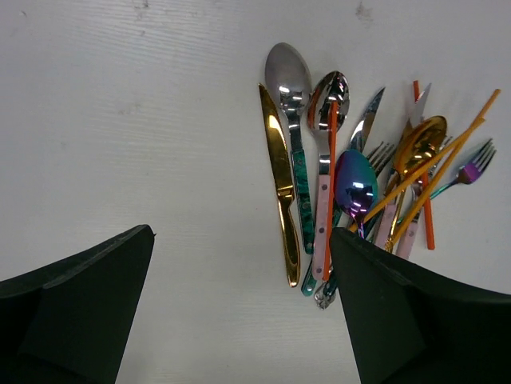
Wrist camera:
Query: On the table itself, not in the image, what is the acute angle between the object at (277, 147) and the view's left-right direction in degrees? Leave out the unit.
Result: 81
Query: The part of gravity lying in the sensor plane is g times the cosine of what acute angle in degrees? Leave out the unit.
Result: 72
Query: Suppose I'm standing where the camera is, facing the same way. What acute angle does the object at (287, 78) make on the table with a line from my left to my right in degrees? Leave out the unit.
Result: 86
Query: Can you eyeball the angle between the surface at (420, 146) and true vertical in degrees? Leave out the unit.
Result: 57
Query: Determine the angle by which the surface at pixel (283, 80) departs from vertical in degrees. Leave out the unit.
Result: 86
